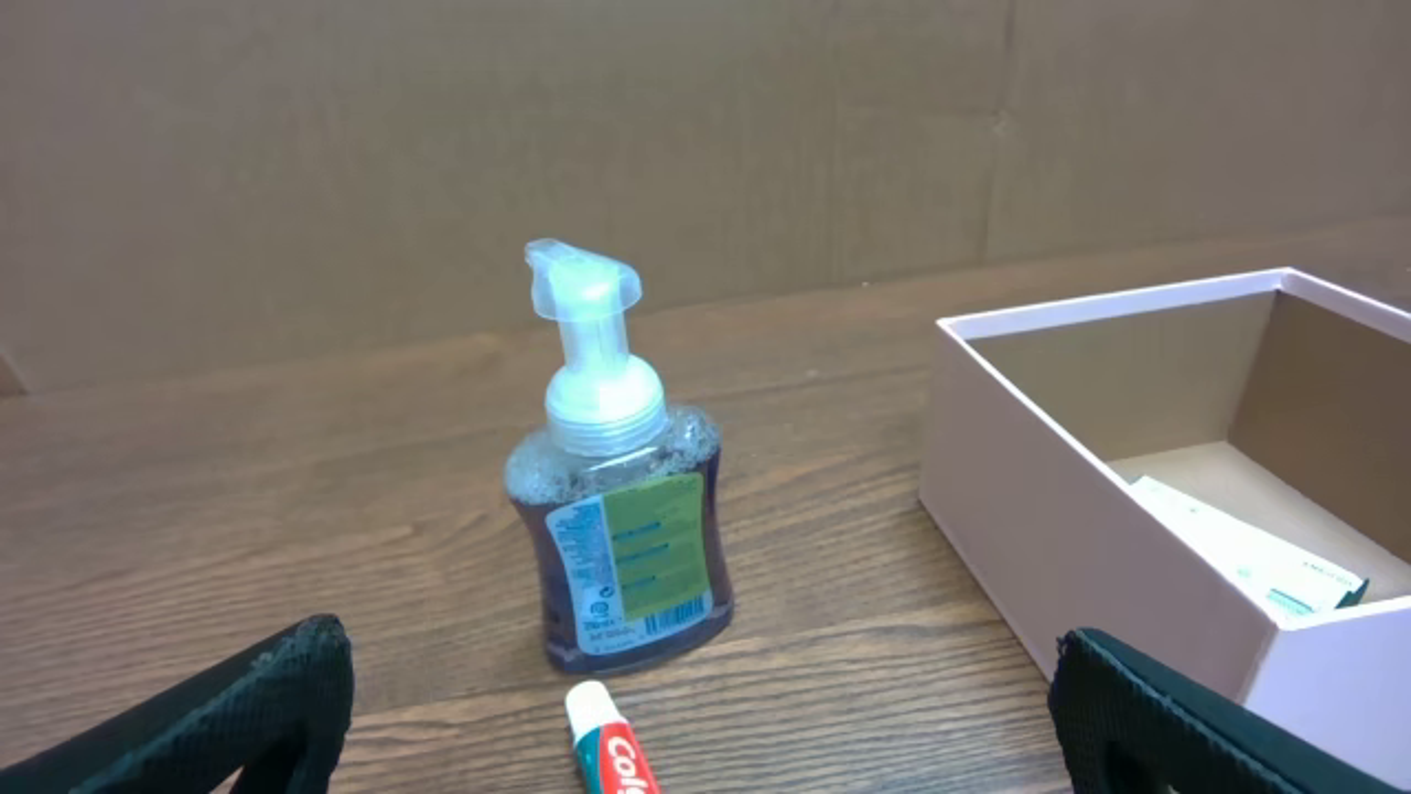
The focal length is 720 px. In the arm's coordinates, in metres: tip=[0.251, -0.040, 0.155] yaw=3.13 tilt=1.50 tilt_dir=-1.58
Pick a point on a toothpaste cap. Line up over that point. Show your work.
Toothpaste cap: at (589, 704)
Spot straight below the gripper: below the image
Offset right in the image: about -0.051 m
Offset up in the image: about 0.106 m
Image right, in the arm's axes = (cos(yaw), sin(yaw)) = (cos(3.13), sin(3.13)) = (-1.000, 0.012)
Image up, in the arm's axes = (-sin(yaw), cos(yaw)) = (-0.012, -1.000)
Move = offset right * image right + offset up * image up = -0.051 * (-1.000, 0.012) + 0.106 * (-0.012, -1.000) = (0.050, -0.107) m
Goal = tip + move = (0.251, -0.040) + (0.050, -0.107) = (0.301, -0.147) m
Length of the move = sqrt(0.050^2 + (-0.107)^2) = 0.118 m
Lined up already (within 0.02 m)? 0.118 >= 0.02, so no
